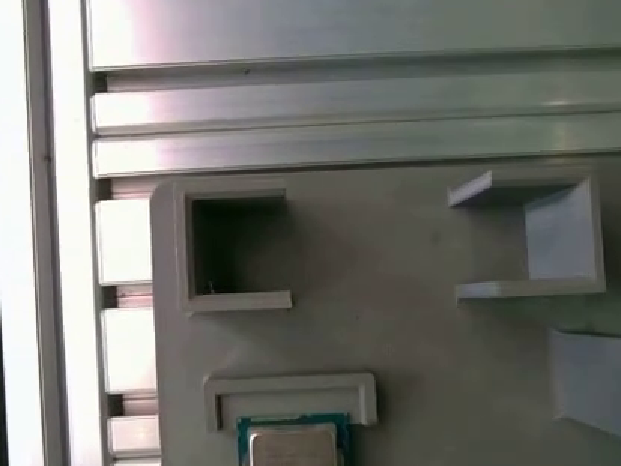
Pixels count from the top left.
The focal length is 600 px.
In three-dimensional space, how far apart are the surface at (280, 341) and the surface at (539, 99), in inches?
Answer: 5.3 inches.
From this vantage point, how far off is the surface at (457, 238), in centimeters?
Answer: 21.9 centimeters.
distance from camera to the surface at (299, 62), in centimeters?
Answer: 22.9 centimeters.
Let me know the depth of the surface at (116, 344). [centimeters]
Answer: 21.3 centimeters.
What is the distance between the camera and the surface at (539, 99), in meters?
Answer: 0.235 meters.
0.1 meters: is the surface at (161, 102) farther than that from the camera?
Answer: Yep.
